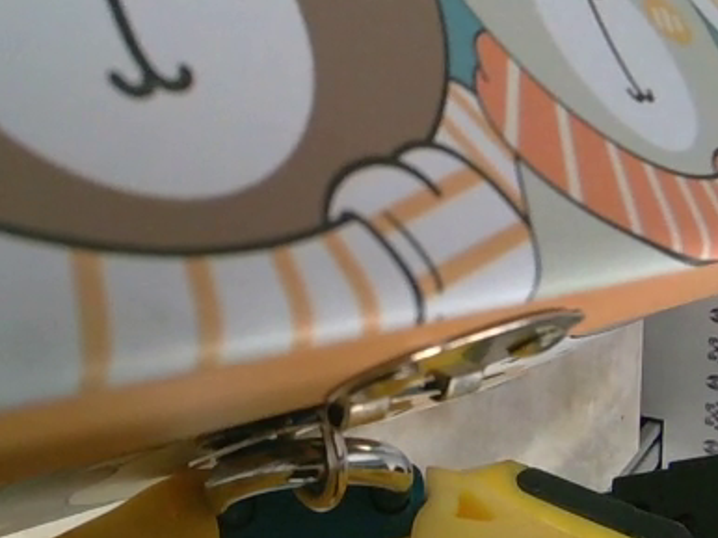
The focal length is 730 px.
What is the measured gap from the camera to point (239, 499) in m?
0.080

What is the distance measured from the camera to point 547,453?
17.79 inches

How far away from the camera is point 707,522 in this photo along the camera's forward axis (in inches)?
6.65

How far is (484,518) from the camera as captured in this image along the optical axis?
3.30 inches

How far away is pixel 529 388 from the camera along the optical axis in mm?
421

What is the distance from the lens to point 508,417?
39.9 centimetres

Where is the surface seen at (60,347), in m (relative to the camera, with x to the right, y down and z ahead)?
(-0.015, 0.004, 0.036)

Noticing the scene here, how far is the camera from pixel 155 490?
8.4 centimetres

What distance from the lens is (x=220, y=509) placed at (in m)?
0.082

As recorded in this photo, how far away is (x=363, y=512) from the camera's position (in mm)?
84
